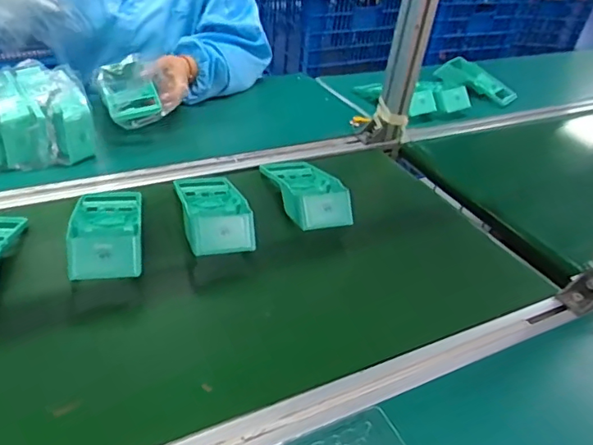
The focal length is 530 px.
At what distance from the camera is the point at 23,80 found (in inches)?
32.68

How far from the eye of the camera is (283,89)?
1.155 m

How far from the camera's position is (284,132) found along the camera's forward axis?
1.133m

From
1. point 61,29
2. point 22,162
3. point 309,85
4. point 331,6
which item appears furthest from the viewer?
point 331,6

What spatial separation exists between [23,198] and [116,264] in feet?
0.759

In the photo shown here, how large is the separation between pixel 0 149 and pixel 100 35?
0.445 m

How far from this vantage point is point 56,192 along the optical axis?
0.734m

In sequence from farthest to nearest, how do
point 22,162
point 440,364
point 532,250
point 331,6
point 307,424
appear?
point 331,6 > point 532,250 > point 22,162 > point 440,364 > point 307,424

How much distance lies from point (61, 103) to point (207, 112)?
36.4cm

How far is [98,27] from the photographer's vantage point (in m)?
1.090

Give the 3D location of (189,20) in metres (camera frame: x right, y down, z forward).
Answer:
(-0.227, -0.428, 1.119)

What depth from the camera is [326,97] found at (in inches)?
46.82

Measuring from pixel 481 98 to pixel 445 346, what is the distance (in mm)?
978

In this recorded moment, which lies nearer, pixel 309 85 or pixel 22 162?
pixel 22 162

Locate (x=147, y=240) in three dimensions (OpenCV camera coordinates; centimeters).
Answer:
(-19.3, 2.3, 67.8)

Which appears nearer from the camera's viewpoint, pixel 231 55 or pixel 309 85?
pixel 231 55

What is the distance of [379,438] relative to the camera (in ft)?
1.540

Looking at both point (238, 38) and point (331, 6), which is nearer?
point (238, 38)

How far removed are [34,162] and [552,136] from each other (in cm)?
118.3

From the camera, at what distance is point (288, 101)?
114.5 cm

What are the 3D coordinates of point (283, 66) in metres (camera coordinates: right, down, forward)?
(-0.060, -0.694, 2.363)

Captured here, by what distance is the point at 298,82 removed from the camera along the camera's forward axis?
120.5 centimetres

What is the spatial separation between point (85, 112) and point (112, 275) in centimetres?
30.7
